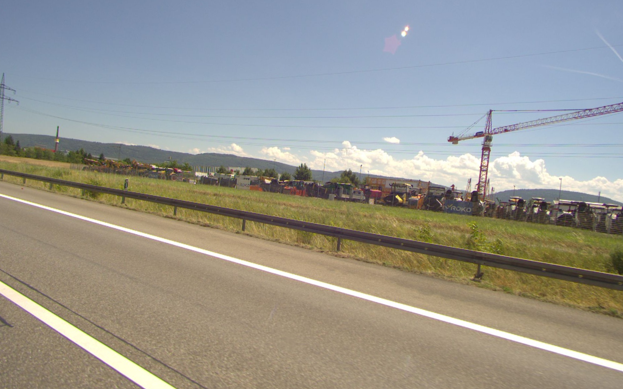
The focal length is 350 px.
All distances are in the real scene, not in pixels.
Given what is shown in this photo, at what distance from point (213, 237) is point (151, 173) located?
7803 centimetres

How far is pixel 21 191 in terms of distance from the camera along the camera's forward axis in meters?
18.4

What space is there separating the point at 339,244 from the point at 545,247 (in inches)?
277

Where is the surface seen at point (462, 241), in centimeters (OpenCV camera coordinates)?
(546, 165, 1239)

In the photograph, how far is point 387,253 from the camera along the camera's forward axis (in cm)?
1202

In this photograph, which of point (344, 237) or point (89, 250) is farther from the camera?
point (344, 237)

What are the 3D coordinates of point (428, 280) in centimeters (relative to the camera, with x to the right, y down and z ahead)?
(272, 192, 799)

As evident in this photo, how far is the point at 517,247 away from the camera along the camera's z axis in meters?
11.6

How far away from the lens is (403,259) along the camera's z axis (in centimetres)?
1157

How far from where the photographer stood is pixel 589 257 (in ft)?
34.9

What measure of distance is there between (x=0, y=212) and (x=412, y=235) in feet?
43.7

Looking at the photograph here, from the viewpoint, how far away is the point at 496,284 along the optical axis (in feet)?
27.5

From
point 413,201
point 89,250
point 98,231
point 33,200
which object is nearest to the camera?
point 89,250

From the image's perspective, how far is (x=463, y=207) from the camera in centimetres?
4420

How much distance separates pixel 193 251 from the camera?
831cm

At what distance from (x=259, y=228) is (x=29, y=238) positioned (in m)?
9.30

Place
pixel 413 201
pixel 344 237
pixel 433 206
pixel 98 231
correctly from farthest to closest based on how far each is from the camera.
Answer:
pixel 433 206 → pixel 413 201 → pixel 344 237 → pixel 98 231

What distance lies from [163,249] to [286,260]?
2738mm

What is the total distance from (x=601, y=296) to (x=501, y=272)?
8.07 feet

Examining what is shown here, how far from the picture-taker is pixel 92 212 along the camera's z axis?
42.3 feet

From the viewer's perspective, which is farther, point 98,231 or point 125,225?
point 125,225

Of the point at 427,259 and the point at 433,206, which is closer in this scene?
the point at 427,259

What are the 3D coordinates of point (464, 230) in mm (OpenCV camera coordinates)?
(7009, 1583, 15646)
